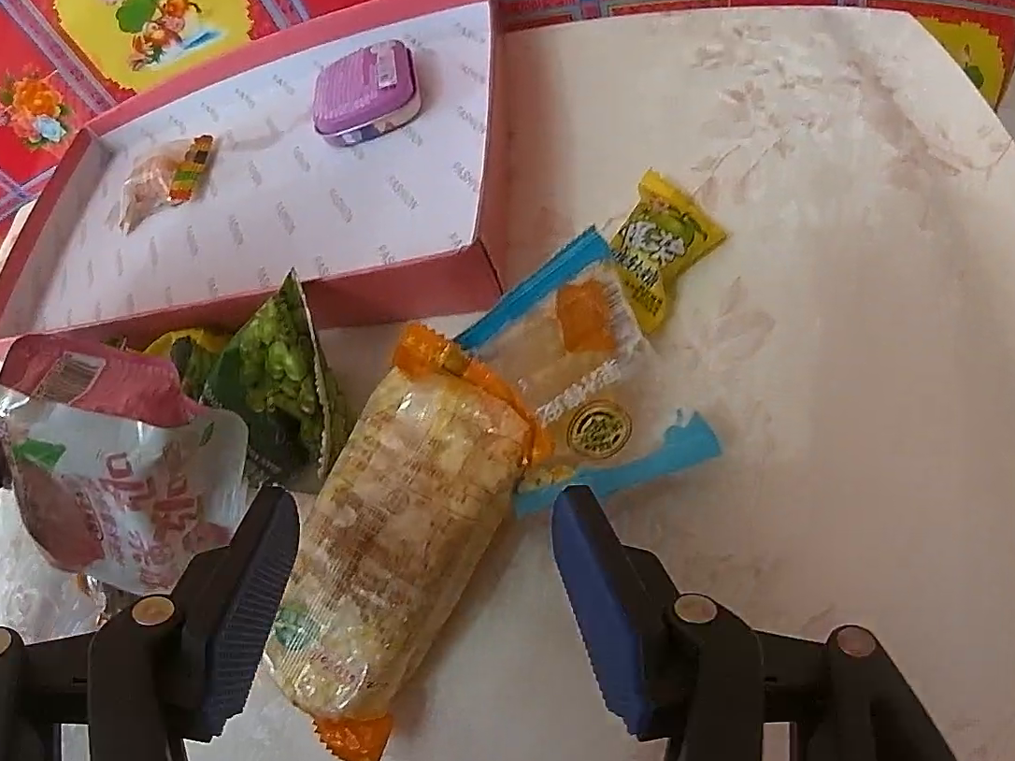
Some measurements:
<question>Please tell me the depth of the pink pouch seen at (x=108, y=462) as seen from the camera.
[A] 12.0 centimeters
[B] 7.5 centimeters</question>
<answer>A</answer>
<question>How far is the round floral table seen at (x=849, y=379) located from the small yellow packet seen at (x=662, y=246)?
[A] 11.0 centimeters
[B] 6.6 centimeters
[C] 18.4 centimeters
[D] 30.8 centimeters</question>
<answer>B</answer>
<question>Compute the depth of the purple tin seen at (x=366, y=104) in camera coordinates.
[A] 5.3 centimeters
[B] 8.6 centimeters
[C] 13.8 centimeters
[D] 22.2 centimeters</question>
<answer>D</answer>
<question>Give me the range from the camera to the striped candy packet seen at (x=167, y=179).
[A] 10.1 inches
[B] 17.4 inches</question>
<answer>A</answer>
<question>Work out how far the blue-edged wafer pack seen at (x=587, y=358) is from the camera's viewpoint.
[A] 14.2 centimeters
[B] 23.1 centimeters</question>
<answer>A</answer>
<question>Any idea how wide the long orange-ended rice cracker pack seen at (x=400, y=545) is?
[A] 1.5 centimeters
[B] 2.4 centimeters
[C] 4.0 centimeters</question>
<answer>C</answer>
